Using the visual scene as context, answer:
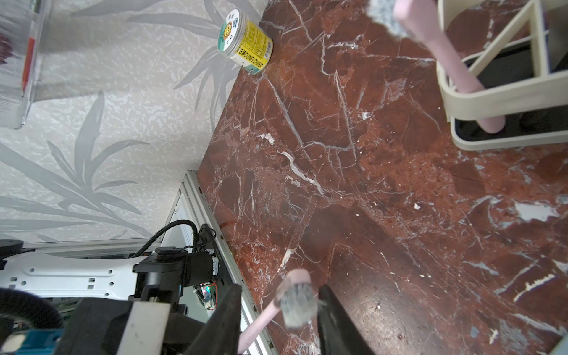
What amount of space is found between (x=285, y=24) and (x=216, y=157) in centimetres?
32.6

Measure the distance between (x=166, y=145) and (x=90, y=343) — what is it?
563mm

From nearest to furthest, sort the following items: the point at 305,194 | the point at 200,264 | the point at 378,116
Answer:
the point at 378,116
the point at 305,194
the point at 200,264

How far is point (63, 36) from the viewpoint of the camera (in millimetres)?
375

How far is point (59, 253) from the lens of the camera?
551mm

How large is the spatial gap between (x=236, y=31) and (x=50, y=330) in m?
0.44

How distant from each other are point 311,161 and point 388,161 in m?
0.11

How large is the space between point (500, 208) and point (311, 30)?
355mm

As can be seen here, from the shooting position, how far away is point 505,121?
6.41 inches

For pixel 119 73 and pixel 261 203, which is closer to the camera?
pixel 261 203

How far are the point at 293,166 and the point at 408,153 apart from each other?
0.552ft

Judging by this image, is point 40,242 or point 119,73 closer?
point 119,73

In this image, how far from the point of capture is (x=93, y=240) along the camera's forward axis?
2.023 feet

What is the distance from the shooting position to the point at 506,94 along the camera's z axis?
10.5cm

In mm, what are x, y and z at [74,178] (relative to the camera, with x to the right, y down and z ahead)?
(-513, 0, 505)

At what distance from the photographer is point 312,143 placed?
12.72 inches

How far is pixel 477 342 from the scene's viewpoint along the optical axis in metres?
0.17

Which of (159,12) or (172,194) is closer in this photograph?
(159,12)

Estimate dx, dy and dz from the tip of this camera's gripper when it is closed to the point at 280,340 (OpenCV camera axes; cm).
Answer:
(0.5, 18.6, 21.8)

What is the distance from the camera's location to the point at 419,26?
7.1 centimetres

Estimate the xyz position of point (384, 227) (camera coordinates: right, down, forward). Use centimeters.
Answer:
(12.6, 5.3, 23.4)

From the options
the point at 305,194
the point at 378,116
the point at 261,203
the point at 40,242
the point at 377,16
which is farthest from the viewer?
the point at 40,242

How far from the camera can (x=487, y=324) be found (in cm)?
17.0

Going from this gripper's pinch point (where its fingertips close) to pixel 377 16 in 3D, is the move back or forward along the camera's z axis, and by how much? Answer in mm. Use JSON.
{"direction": "back", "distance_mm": 19}

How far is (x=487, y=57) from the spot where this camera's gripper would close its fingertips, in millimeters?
162

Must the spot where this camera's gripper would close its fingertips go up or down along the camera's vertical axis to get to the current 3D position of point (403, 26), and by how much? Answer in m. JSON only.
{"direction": "up", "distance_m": 0.101}

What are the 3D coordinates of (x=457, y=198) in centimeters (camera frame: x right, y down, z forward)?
(17.5, 1.8, 19.3)
